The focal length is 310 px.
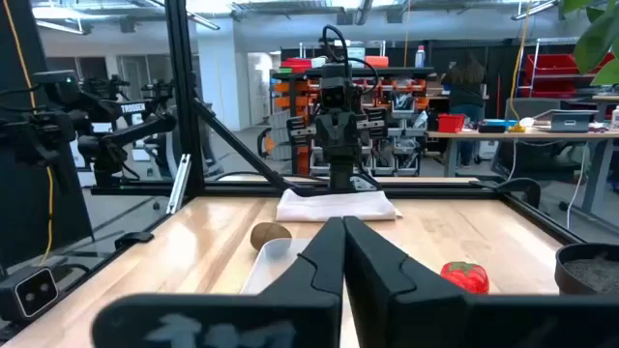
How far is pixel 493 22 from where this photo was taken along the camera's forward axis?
3.549 m

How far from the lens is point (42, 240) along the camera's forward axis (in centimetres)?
200.6

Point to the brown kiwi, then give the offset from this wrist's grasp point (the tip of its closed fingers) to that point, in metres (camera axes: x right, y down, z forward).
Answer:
(270, 235), offset (-0.073, 0.074, 0.370)

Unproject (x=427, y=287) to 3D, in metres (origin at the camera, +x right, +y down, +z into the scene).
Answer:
(0.022, 0.021, 0.059)

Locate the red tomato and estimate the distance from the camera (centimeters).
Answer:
(464, 275), 35.7 centimeters

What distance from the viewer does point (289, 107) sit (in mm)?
2503

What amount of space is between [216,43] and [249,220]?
14.970 feet

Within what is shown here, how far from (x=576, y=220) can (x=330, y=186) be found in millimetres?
2517

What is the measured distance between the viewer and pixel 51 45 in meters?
4.087

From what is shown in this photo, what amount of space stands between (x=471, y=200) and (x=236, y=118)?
436.1 cm

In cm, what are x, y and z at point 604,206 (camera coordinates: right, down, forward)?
(238.4, 25.7, 253.5)

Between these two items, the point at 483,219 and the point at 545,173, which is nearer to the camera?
the point at 483,219

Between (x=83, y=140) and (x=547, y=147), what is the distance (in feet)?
9.066

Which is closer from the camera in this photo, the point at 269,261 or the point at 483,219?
the point at 269,261

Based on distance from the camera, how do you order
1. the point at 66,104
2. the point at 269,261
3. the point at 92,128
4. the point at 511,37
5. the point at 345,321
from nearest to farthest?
the point at 345,321 < the point at 269,261 < the point at 66,104 < the point at 92,128 < the point at 511,37

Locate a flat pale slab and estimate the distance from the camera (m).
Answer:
(336, 205), 0.646 m

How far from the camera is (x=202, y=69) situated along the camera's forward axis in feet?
15.123

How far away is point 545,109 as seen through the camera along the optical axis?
2335 mm

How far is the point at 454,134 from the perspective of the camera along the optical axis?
199.6cm

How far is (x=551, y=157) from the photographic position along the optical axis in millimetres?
2321
